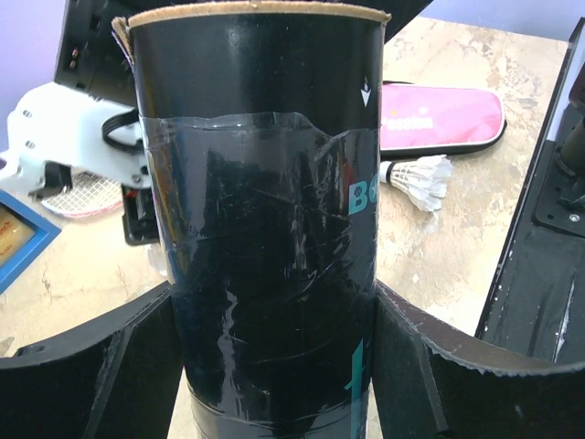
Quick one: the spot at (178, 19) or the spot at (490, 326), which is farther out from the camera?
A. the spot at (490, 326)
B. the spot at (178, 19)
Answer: A
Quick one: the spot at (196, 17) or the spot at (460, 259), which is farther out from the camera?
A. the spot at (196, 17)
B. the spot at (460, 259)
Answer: B
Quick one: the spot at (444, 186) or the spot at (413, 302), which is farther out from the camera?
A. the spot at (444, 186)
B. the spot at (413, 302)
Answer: A
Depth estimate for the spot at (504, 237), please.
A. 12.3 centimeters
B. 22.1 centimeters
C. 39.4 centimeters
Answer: C
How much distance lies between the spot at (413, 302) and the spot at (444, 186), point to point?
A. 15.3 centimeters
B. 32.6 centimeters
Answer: A
